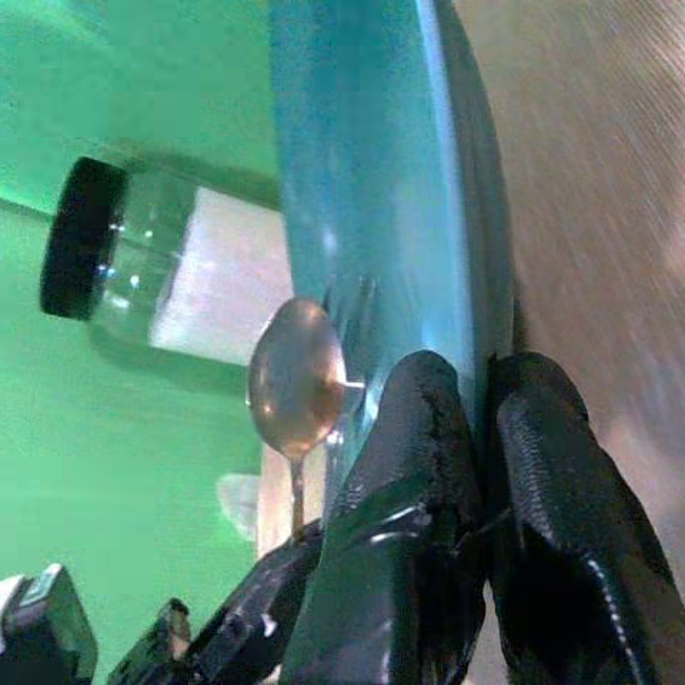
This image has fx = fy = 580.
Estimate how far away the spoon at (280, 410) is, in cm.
22.8
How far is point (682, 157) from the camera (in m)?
0.132
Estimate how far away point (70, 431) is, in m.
0.382
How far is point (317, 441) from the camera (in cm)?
22.3
